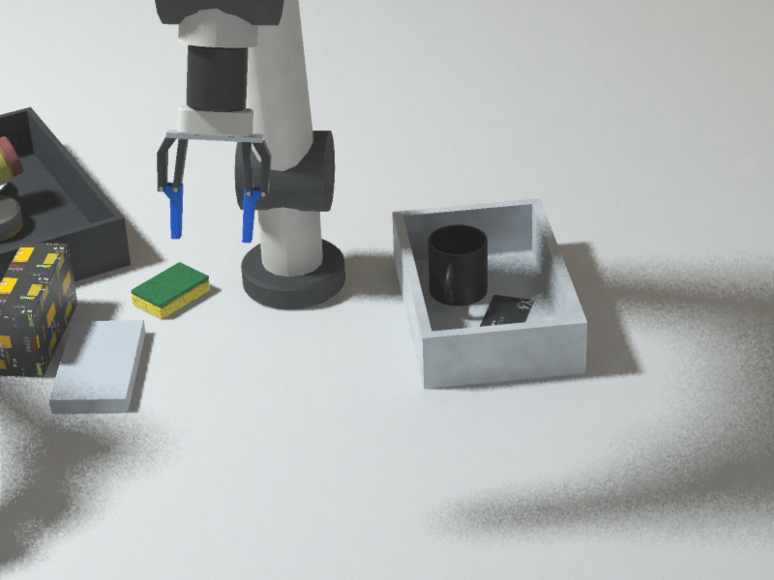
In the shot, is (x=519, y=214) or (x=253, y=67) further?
(x=519, y=214)

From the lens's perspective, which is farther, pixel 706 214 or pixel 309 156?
pixel 706 214

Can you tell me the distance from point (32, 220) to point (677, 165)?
3.067ft

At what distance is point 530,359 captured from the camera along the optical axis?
215.5cm

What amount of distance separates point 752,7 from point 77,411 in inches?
58.58

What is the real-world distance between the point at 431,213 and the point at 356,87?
1.776 feet

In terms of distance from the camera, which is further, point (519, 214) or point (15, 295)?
point (519, 214)

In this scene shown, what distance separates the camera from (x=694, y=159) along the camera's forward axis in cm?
261.0

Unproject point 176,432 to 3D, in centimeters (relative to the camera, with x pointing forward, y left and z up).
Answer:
(210.5, 24.9, -16.9)

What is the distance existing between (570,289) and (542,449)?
0.784 feet

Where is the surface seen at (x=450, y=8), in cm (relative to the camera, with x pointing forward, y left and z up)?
(308.6, -11.0, 49.0)

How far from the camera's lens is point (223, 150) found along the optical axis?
8.807ft

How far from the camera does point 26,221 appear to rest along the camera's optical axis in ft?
8.271

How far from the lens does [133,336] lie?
7.348ft

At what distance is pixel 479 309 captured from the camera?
90.36 inches

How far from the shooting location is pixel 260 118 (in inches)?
85.44

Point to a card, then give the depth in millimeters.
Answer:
[506,310], 2290 millimeters

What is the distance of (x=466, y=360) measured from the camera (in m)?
2.145
